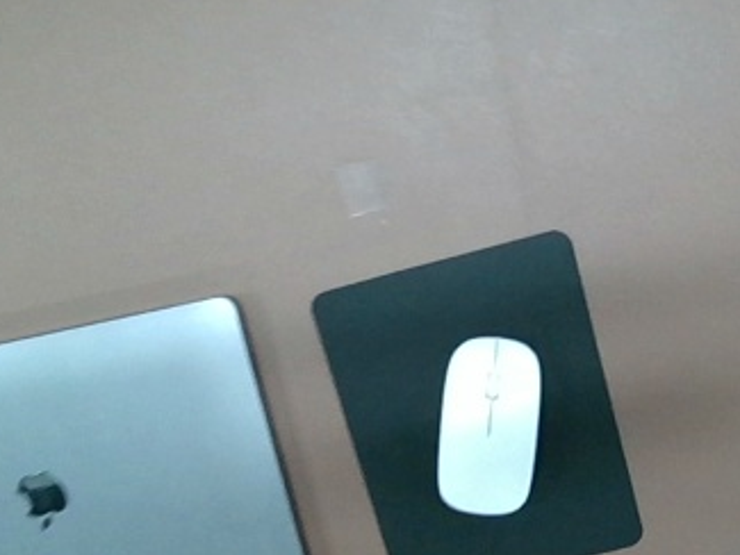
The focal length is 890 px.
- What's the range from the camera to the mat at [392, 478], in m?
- 0.558 meters
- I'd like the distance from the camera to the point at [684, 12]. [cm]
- 49.6 centimeters
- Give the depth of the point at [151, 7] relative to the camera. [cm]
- 54.1 centimeters
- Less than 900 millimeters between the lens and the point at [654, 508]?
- yes
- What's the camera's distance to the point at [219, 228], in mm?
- 552 millimeters
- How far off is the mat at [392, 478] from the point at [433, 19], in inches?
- 11.0 inches
